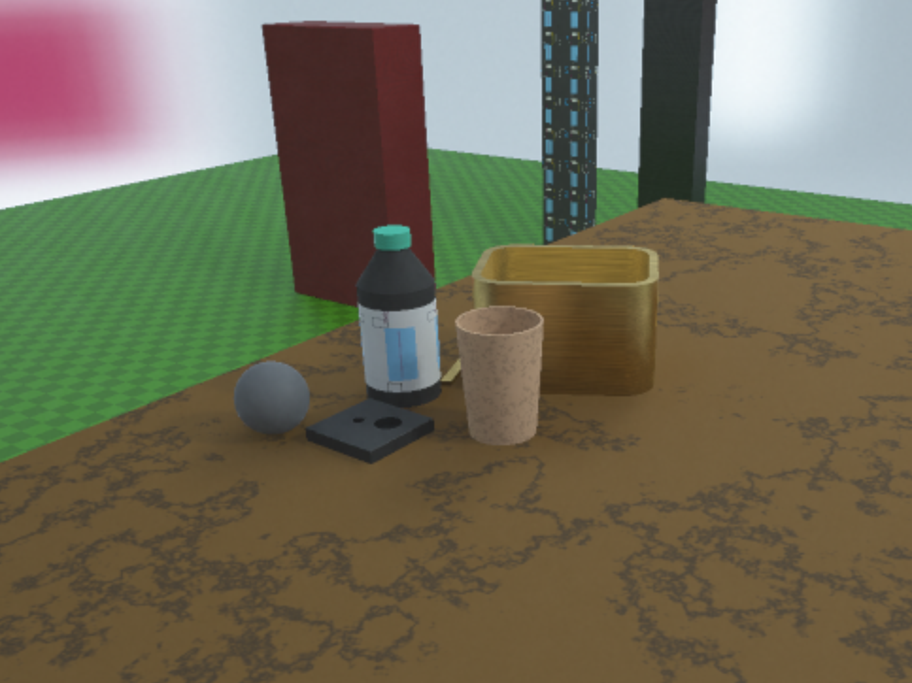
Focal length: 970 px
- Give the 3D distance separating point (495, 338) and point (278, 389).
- Approximately 17.8 centimetres.
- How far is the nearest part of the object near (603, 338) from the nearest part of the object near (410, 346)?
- Approximately 3.3 centimetres.
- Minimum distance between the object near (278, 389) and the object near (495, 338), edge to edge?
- Approximately 12.6 centimetres.
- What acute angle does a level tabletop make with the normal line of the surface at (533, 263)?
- Approximately 0°.
